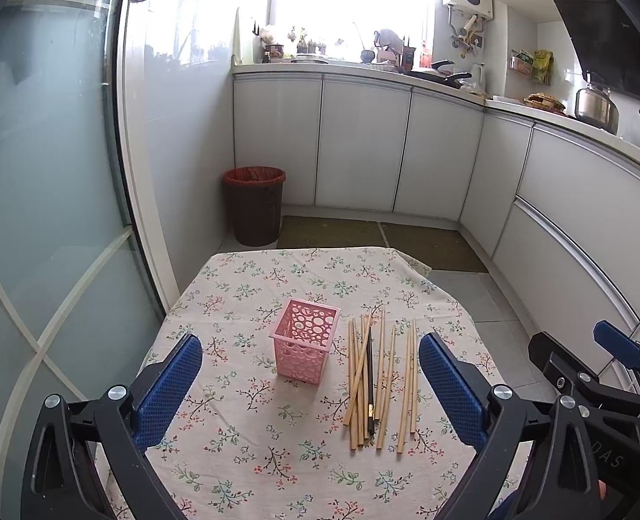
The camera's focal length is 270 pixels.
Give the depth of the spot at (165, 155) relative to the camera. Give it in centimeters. 59.6 centimeters
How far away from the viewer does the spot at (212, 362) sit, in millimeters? 384 millimeters
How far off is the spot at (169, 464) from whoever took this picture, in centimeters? 23.1 centimeters
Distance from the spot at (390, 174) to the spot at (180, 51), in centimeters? 104.4 centimeters
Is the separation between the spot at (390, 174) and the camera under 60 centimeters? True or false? False
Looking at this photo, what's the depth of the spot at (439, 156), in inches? 45.7 inches
